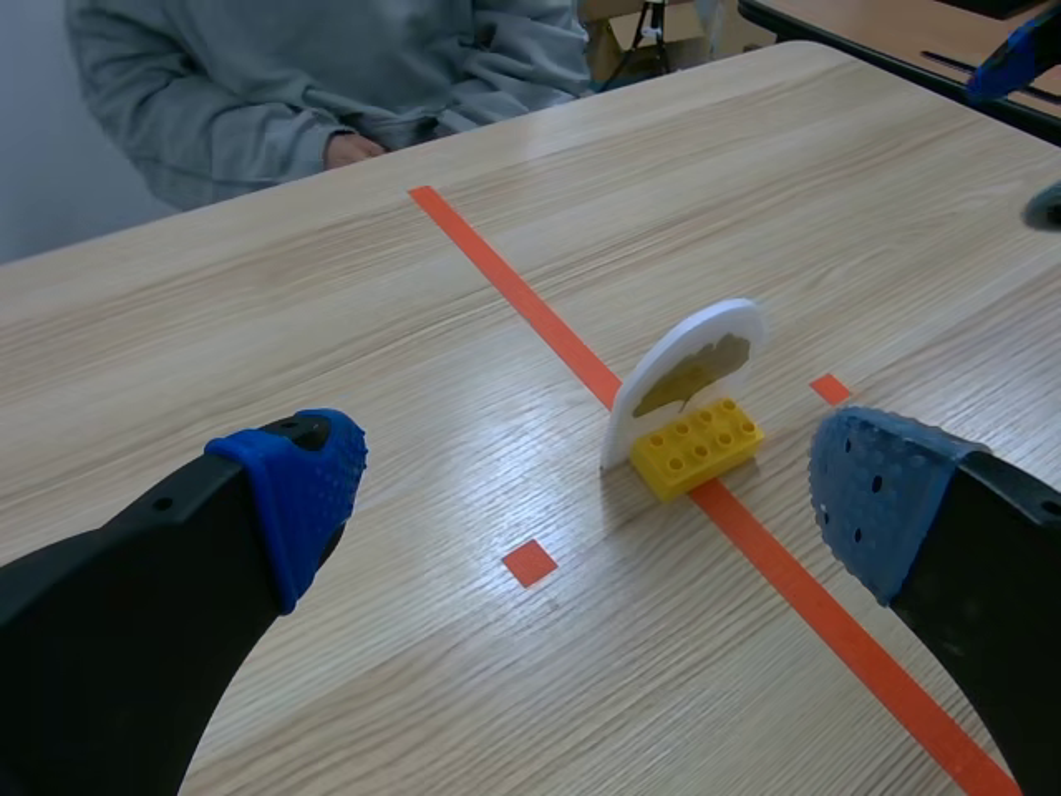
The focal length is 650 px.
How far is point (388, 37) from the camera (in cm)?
64.9
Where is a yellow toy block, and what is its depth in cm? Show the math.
Pixel: (717, 438)
Opposite edges: (642, 475), (752, 421)
Size in the image = √((752 − 642)² + (475 − 421)²) = 123 px
True size ≈ 6.7 cm
Distance = focal length × true size / size in the image = 650 × 6.7 / 123 = 35.4 cm
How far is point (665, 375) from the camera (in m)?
0.30
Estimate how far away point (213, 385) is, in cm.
38.5
